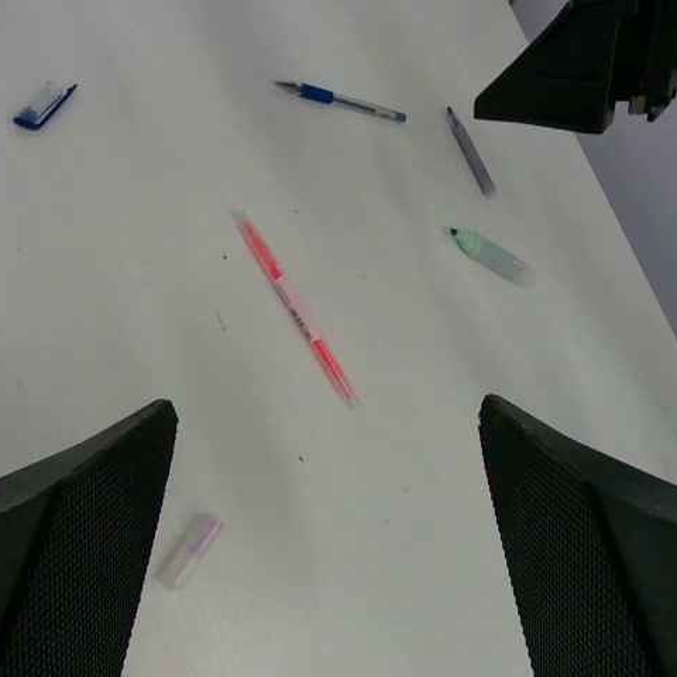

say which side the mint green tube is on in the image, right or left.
Right.
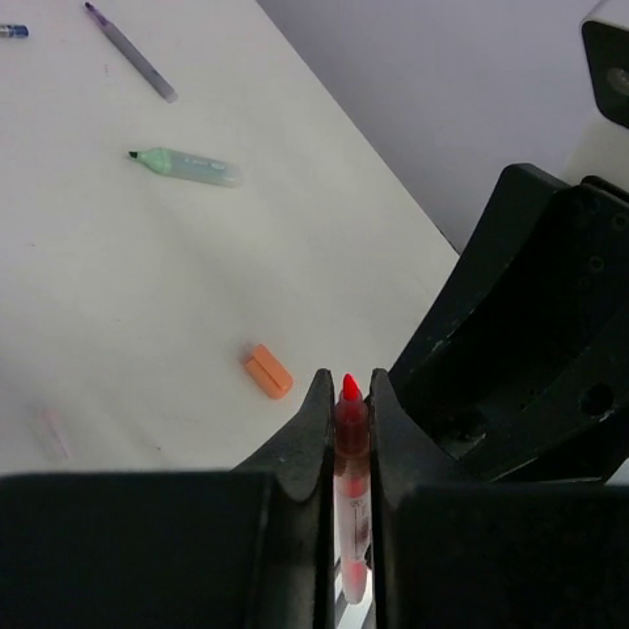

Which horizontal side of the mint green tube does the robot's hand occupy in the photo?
Right.
